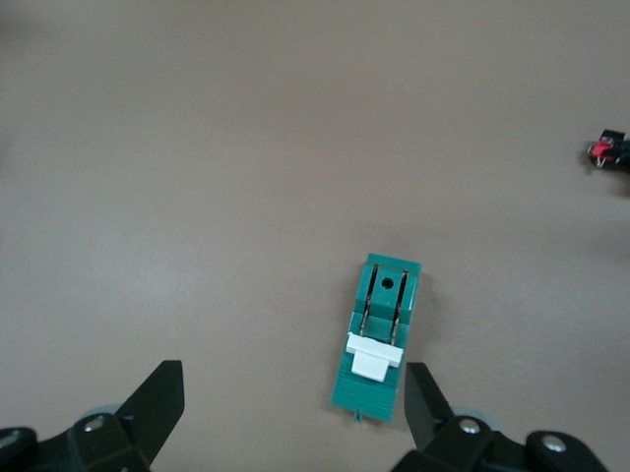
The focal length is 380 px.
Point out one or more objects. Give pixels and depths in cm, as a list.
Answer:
- switch [379, 339]: 27.6 cm

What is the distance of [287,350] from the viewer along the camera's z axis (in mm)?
317

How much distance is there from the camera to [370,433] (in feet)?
0.93

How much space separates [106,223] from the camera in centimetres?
39.6

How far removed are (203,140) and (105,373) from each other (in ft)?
0.82

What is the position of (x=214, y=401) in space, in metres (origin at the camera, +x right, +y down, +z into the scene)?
(-0.085, 0.132, 0.310)

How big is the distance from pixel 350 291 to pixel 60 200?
33.7 cm

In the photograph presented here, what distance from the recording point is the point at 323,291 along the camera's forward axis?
33.2cm

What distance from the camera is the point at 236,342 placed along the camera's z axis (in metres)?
0.33

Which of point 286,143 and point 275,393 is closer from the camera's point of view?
point 275,393

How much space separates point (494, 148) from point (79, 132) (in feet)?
1.53

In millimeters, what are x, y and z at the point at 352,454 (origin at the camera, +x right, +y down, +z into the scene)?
(26, 159, 280)

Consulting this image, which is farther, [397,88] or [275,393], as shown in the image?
[397,88]

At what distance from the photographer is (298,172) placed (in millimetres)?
384

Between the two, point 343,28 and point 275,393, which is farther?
point 343,28

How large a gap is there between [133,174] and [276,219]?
17.7 cm

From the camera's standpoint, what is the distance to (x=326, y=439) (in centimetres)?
28.7

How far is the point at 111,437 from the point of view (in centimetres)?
10.1
